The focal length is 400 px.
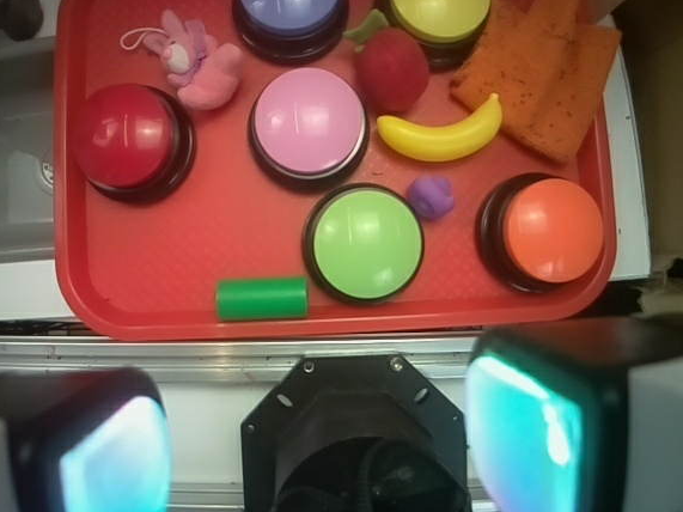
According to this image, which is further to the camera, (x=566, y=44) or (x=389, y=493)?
(x=566, y=44)

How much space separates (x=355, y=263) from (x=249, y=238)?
81 mm

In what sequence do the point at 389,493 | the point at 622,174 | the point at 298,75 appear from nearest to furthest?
1. the point at 389,493
2. the point at 298,75
3. the point at 622,174

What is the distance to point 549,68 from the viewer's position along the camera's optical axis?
28.2cm

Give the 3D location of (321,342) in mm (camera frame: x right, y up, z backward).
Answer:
(-14, -62, -282)

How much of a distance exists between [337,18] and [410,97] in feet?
0.256

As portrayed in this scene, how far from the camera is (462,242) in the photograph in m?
0.300

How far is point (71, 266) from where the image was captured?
0.264 meters

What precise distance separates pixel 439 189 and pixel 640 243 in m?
0.195

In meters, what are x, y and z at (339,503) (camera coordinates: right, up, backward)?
(-0.001, -0.124, -0.195)

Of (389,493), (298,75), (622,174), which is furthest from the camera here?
(622,174)

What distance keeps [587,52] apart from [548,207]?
12.9 centimetres

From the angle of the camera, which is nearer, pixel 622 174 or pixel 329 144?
pixel 329 144

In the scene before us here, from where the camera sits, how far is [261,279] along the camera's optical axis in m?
0.274

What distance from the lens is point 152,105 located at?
0.828 feet

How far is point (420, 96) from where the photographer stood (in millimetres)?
273

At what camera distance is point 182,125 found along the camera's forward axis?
267 mm

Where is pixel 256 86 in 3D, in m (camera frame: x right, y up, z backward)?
(-0.063, 0.126, -0.287)

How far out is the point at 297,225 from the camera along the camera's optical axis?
289 millimetres

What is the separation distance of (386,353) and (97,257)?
0.221 meters

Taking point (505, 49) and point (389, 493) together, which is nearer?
point (389, 493)

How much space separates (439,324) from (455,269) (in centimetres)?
4.4

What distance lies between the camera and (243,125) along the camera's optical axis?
0.286 meters
